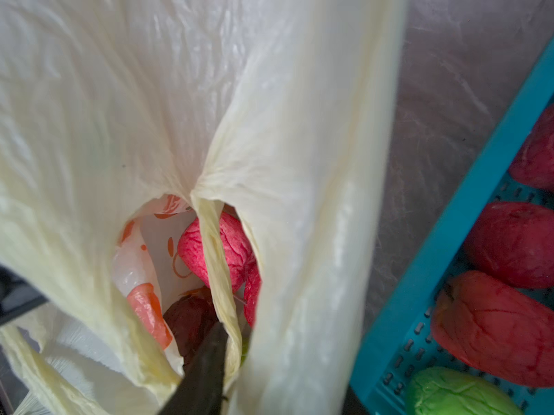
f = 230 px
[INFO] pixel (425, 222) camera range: 22.2 cm
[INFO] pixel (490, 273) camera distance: 17.0 cm
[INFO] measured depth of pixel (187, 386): 6.4 cm
